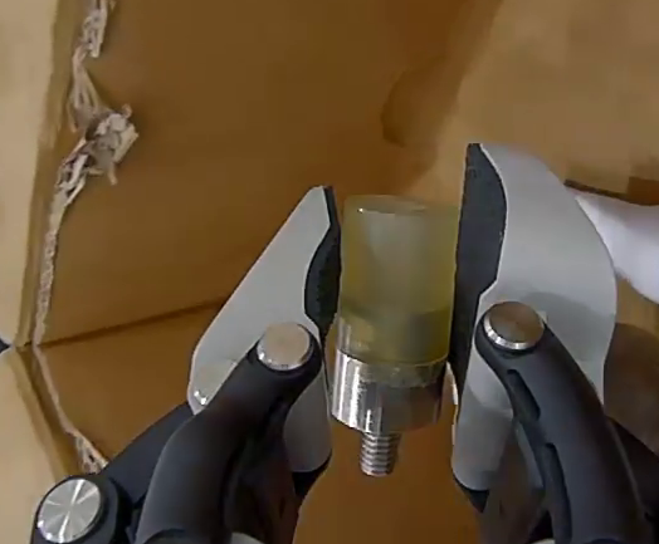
The distance from the camera to the surface at <230, 373> comes out to four inches.
The range from the camera to the surface at <449, 186> is ten inches.
The distance between the lens and the surface at <198, 82> is seven inches.
From where the picture was taken, the surface at <370, 390> is about five inches away.
In camera coordinates, the surface at <249, 190> has a depth of nine inches.
From where the picture was taken, the surface at <501, 33> is about nine inches away.
